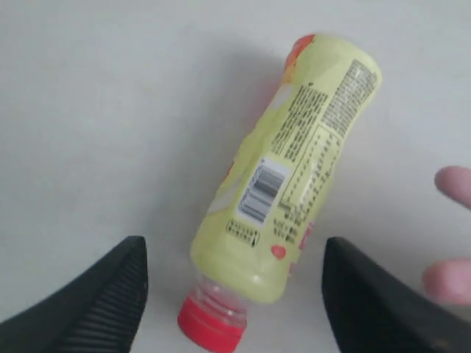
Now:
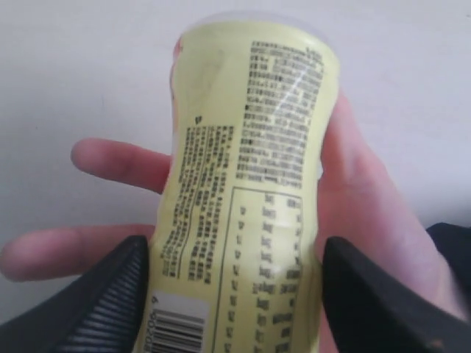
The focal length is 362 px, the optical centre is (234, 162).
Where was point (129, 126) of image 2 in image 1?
[408, 135]
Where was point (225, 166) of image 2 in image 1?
moved
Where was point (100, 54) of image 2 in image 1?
[387, 68]
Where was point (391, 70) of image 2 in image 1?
out of view
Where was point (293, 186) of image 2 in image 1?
moved
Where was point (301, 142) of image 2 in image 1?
moved
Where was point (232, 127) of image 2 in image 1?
moved
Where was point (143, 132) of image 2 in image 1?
[420, 141]
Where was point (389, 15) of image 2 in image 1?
out of view
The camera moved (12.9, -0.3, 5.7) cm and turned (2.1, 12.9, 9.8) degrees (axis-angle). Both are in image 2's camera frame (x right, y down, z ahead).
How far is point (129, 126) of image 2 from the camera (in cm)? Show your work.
Same point in image 1: (408, 135)
Lens distortion: small
Corrected for the turn = (408, 135) rotated by (-2.1, -12.9, -9.8) degrees = (311, 129)
Disparity in x = 311 - 129 = 182 px
Pixels from centre = 311 - 234 = 77 px
Depth = (focal length × move right - pixels from centre × move ahead) / disparity = (362 × 12.9 - 77 × 5.7) / 182 = (4669.8 - 438.9) / 182 = 4230.9 / 182 = 23.2 cm
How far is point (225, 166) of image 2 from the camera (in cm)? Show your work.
Same point in image 1: it moved, so can't triangulate
Depth ≈ 9.4 cm
